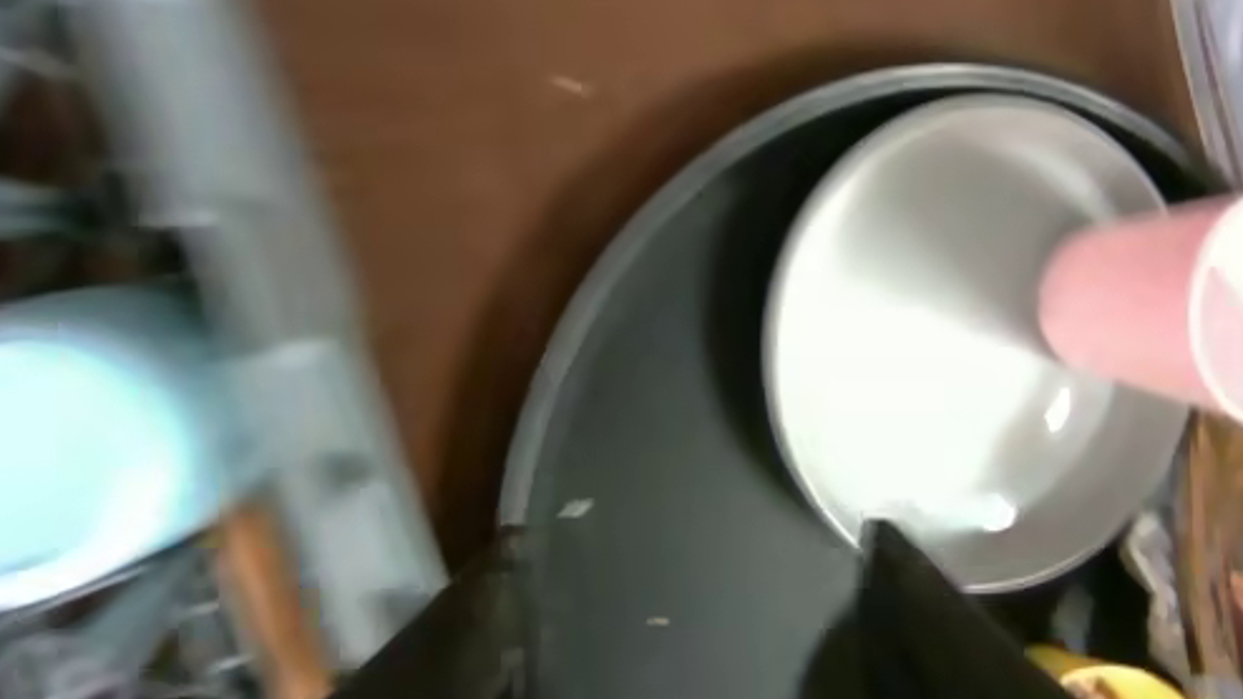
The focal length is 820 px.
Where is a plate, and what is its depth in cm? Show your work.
Position in the image: (929, 403)
Endpoints: (940, 100), (997, 593)
Apparent size = √((997 − 940)² + (593 − 100)²) = 496 px
Physical size ≈ 19.2 cm
Distance from the camera = focal length × physical size ÷ apparent size = 820 × 19.2 ÷ 496 = 31.7 cm
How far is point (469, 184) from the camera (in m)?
0.28
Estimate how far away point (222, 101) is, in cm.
20.2
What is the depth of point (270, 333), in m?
0.18
